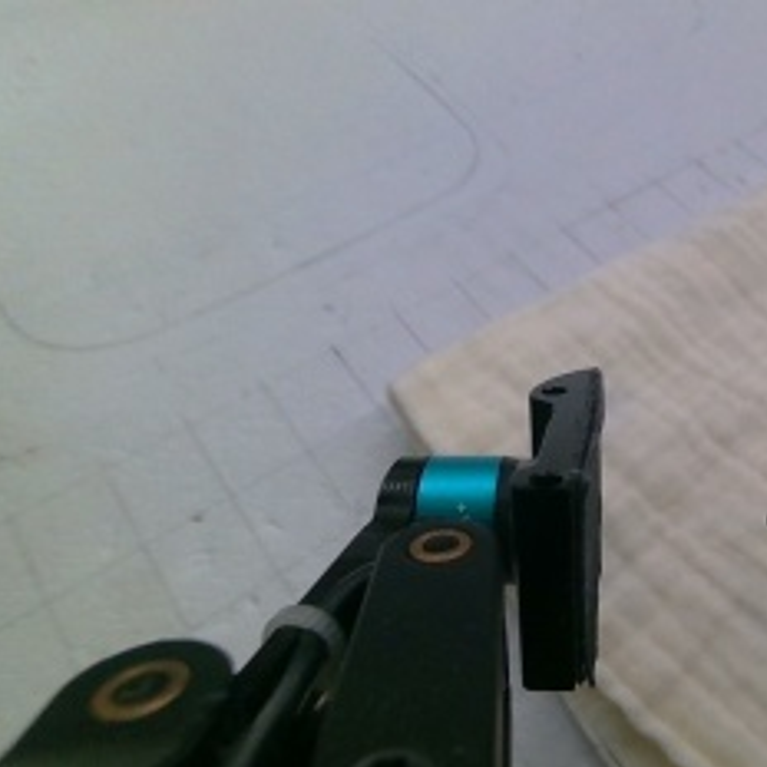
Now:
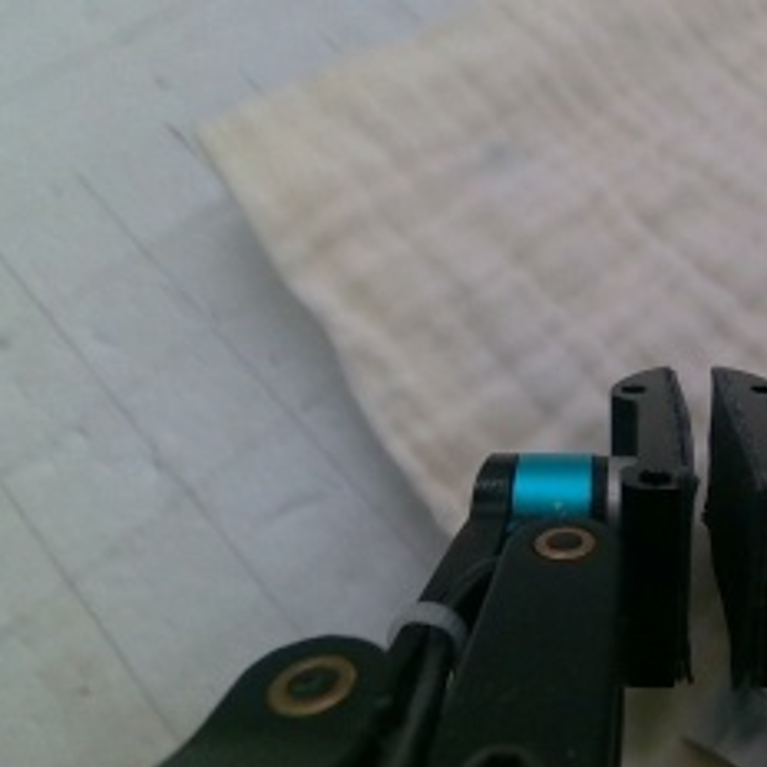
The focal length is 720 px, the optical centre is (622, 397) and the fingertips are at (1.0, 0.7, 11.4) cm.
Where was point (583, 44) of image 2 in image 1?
[658, 308]
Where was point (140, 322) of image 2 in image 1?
[301, 511]
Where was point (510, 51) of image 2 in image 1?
[608, 319]
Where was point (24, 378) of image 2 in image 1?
[213, 549]
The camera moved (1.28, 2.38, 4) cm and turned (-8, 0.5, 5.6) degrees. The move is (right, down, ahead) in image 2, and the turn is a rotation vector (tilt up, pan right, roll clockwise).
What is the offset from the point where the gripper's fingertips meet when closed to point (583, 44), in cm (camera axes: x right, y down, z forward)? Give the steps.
Same point in image 1: (658, 308)
Lens distortion: small
With the camera's turn undone = (658, 308) rotated by (8, -0.5, -5.6) degrees = (639, 201)
Parallax in y = 201 - 44 = 157 px
Pixels from centre = 201 - 397 = -196 px
Depth = (focal length * move down - pixels from centre * move ahead) / parallax = (720 * 2.38 - (-196) * 4) / 157 = (1713.6 - (-784)) / 157 = 2497.6 / 157 = 15.9 cm
Right of the camera = (x - centre x) * depth / focal length = (583 - 622) * 15.9 / 720 = -0.9 cm
Down from the camera = (y - centre y) * depth / focal length = (44 - 397) * 15.9 / 720 = -7.8 cm
From the fingertips = (right, down, depth) - fingertips = (-0.9, -7.8, 15.9) - (1.0, 0.7, 11.4) = (-1.9, -8.5, 4.5) cm
Would the fingertips close on that exact spot? no
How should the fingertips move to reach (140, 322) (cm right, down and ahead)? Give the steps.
Same point in image 1: (301, 511)
Lens distortion: small
With the camera's turn undone = (301, 511) rotated by (8, -0.5, -5.6) degrees = (306, 441)
Parallax in x = 306 - 140 = 166 px
Pixels from centre = 306 - 622 = -316 px
Depth = (focal length * move right - pixels from centre * move ahead) / parallax = (720 * 1.28 - (-316) * 4) / 166 = (921.6 - (-1264)) / 166 = 2185.6 / 166 = 13.2 cm
Right of the camera = (x - centre x) * depth / focal length = (140 - 622) * 13.2 / 720 = -8.8 cm
Down from the camera = (y - centre y) * depth / focal length = (322 - 397) * 13.2 / 720 = -1.4 cm
From the fingertips = (right, down, depth) - fingertips = (-8.8, -1.4, 13.2) - (1.0, 0.7, 11.4) = (-9.8, -2.1, 1.8) cm
Would the fingertips close on that exact spot? no
